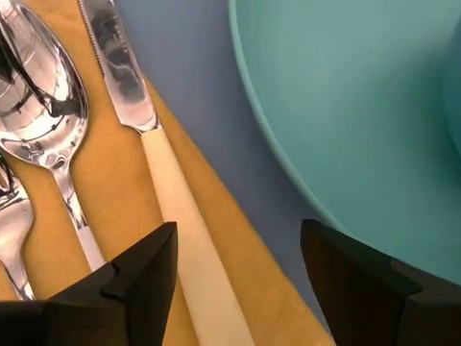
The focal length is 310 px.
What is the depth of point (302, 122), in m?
0.146
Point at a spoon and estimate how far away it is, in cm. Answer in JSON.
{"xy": [23, 86], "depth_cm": 11.4}
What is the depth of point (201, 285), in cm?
11.1
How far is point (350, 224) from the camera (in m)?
0.137
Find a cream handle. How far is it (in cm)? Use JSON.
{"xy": [217, 316], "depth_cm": 11.0}
